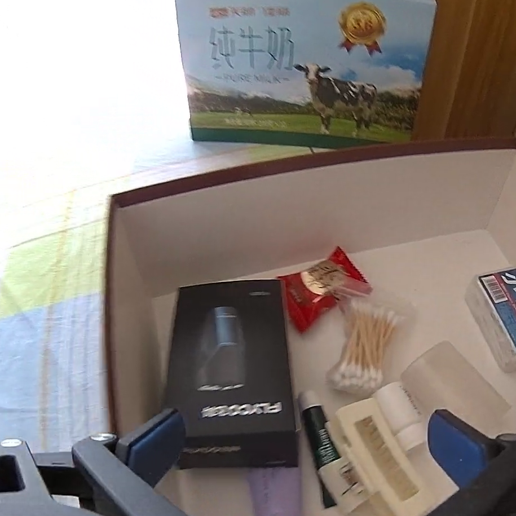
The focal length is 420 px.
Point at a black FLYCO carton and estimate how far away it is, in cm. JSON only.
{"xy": [229, 362], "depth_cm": 25.7}
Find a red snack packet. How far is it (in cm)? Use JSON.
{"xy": [307, 291], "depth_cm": 33.0}
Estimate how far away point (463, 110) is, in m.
0.688
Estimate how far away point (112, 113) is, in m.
0.550
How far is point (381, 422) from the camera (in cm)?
27.3
